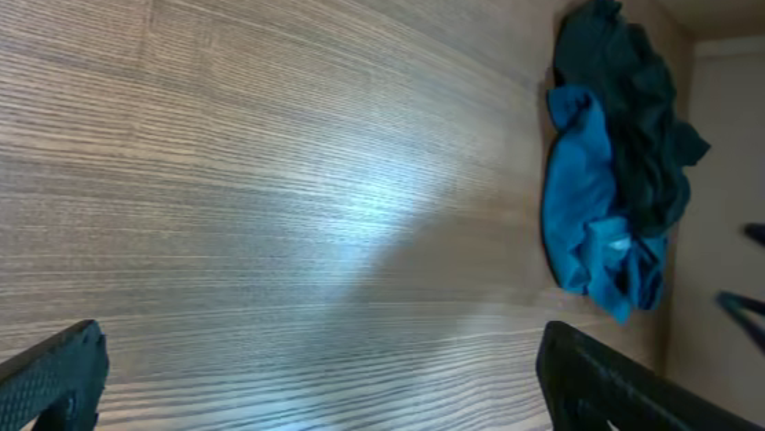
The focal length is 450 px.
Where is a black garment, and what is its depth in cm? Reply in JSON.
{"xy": [607, 59], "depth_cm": 55.1}
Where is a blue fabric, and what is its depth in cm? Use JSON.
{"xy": [607, 263], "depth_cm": 59.4}
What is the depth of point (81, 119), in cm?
23.5
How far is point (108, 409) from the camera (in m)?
0.248
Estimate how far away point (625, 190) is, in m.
0.549
